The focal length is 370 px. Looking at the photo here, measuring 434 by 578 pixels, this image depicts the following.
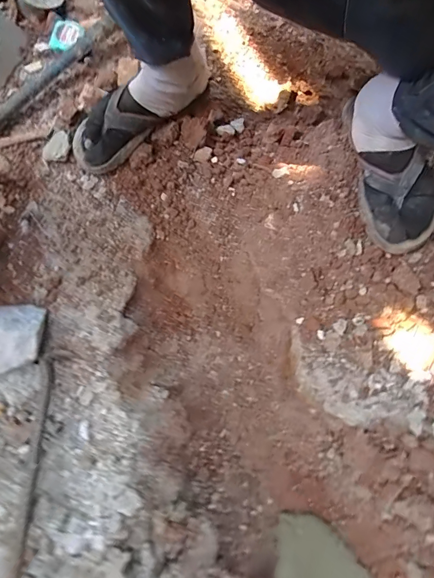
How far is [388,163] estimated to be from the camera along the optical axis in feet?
1.677

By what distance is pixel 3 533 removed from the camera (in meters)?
0.472

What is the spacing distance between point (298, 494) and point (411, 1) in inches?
25.36

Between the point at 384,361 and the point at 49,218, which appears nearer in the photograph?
the point at 384,361

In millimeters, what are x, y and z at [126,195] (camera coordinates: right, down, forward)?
(-152, -158, 610)

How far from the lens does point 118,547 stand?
18.42 inches

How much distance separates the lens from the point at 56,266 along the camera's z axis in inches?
23.07

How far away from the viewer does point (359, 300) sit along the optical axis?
20.96 inches

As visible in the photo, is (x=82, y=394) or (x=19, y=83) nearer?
(x=82, y=394)

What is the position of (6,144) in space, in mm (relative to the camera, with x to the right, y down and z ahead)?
(-365, -252, 628)

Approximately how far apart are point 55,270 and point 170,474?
1.126 ft

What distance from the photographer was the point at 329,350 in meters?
0.534

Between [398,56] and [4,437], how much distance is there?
67.2 cm

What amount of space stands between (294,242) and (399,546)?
451 mm

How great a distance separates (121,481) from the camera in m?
0.485

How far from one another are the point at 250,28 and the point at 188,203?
1.322 ft

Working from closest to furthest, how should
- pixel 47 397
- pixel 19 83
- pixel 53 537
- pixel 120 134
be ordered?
pixel 53 537, pixel 47 397, pixel 120 134, pixel 19 83

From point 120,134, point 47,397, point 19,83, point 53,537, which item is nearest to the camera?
point 53,537

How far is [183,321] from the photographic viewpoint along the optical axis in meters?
0.649

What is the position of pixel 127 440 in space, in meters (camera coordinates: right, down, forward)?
(-0.118, 0.198, 0.507)

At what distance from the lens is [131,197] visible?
1.996 feet

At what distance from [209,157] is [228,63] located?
0.236m

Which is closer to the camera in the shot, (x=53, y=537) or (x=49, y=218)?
(x=53, y=537)
